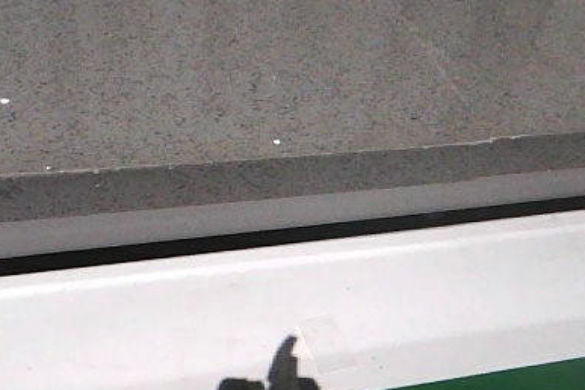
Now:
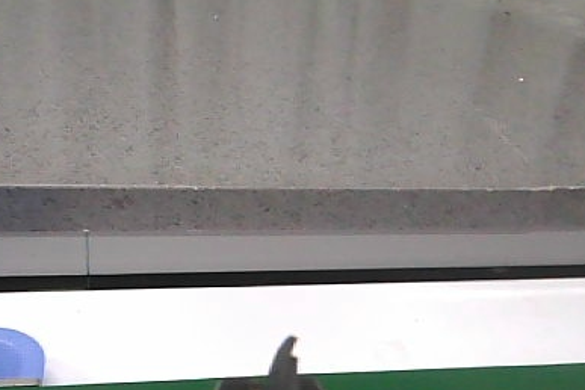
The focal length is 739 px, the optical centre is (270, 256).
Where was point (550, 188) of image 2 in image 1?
[491, 140]
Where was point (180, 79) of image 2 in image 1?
[69, 0]
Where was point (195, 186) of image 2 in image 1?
[96, 169]
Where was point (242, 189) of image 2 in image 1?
[151, 168]
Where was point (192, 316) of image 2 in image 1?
[105, 307]
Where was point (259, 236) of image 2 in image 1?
[174, 210]
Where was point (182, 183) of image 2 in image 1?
[79, 166]
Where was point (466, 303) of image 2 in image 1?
[399, 262]
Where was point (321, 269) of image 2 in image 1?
[245, 235]
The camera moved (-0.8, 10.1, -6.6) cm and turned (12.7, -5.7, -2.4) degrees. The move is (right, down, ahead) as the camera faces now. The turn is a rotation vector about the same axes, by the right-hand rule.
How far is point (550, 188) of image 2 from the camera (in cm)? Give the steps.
Match in image 1: (491, 140)
Lens distortion: small
Corrected for the turn = (491, 140) rotated by (-12.7, 5.7, 2.4) degrees = (573, 315)
Shift in y = 315 - 188 = 127 px
Pixels from centre = 315 - 256 = 59 px
Depth = (focal length × move down - pixels from centre × move ahead) / shift = (739 × 10.1 - 59 × (-6.6)) / 127 = (7463.9 - (-389.4)) / 127 = 7853.3 / 127 = 61.8 cm
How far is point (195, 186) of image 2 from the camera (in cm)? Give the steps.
Match in image 1: (96, 169)
Lens distortion: small
Corrected for the turn = (96, 169) rotated by (-12.7, 5.7, 2.4) degrees = (173, 328)
Shift in y = 328 - 186 = 142 px
Pixels from centre = 328 - 256 = 72 px
Depth = (focal length × move down - pixels from centre × move ahead) / shift = (739 × 10.1 - 72 × (-6.6)) / 142 = (7463.9 - (-475.2)) / 142 = 7939.1 / 142 = 55.9 cm
